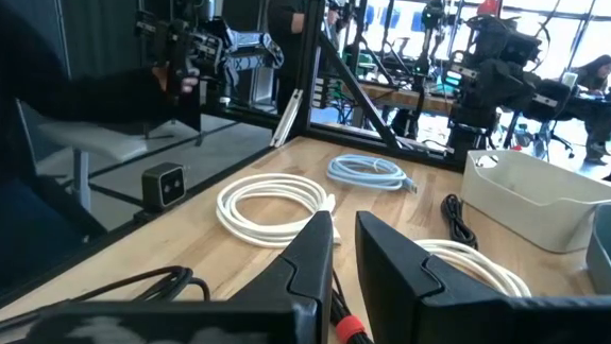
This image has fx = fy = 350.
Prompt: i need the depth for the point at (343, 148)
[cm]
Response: 79

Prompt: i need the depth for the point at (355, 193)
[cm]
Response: 56

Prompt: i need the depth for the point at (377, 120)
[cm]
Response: 77

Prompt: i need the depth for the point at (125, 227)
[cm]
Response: 41

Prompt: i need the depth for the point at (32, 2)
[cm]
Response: 198

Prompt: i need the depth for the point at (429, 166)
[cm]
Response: 73

